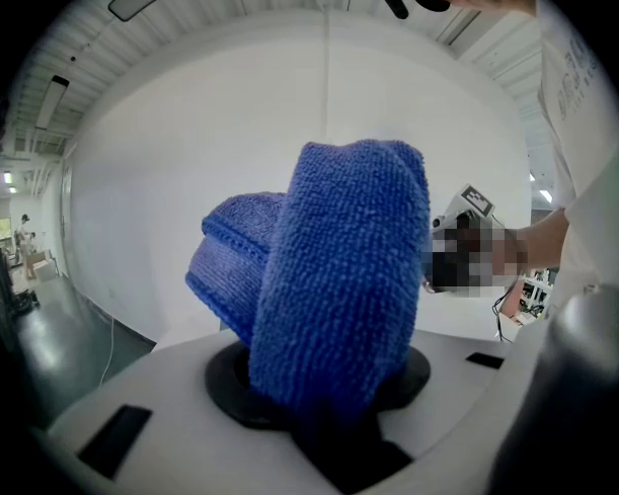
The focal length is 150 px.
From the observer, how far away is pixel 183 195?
0.566 m

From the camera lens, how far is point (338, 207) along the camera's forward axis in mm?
54

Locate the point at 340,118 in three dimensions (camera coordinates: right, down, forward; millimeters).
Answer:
(124, -518, 495)

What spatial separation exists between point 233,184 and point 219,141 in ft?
0.725

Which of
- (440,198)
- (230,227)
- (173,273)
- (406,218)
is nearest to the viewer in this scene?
(406,218)

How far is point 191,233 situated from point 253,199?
0.726 meters

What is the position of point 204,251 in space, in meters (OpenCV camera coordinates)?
(-0.056, 0.003, 0.072)

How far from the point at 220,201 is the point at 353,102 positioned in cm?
68.0

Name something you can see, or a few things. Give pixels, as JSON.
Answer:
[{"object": "cloth", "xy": [336, 287]}]

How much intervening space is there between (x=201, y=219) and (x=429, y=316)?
39.79 inches

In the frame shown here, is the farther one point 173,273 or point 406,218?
point 173,273

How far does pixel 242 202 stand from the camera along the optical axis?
0.247ft

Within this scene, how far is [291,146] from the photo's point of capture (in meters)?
0.531

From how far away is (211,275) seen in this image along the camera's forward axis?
0.218ft

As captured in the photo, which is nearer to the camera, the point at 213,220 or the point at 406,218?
the point at 406,218

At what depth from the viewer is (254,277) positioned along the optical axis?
0.215 ft

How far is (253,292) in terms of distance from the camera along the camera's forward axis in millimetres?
64

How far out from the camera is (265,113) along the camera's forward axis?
0.503 meters
